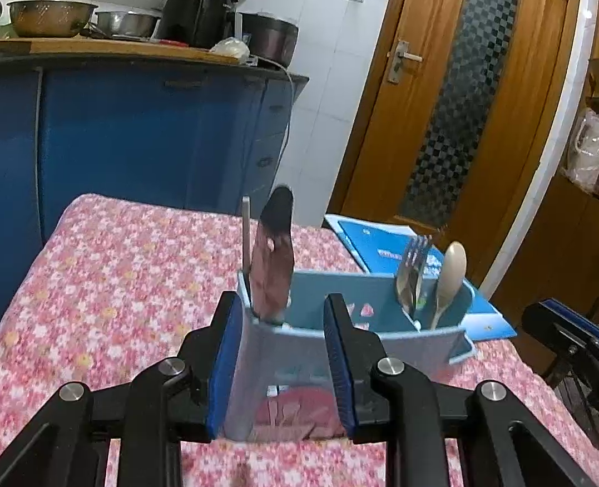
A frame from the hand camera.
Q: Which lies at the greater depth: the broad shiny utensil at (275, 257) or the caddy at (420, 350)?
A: caddy
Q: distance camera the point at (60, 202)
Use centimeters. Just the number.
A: 47.7
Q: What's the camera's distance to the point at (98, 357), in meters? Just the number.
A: 0.222
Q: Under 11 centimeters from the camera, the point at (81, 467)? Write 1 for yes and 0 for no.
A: 1
